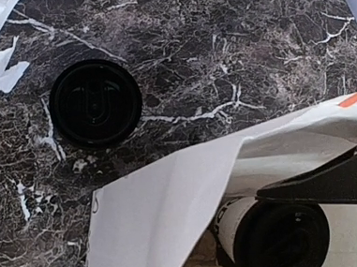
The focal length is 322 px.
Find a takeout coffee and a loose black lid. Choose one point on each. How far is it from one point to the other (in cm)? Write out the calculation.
Takeout coffee: pixel (279, 245), depth ≈ 23.0 cm
Loose black lid: pixel (95, 104), depth ≈ 31.8 cm
Gap across the image ≈ 19.8 cm
Depth gap = 31.8 − 23.0 = 8.8 cm
Straight-line distance = √(gap across the image² + depth gap²) = √(19.8² + 8.8²) = 21.7 cm
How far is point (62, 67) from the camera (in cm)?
34.3
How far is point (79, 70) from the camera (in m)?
0.305
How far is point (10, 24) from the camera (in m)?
0.332
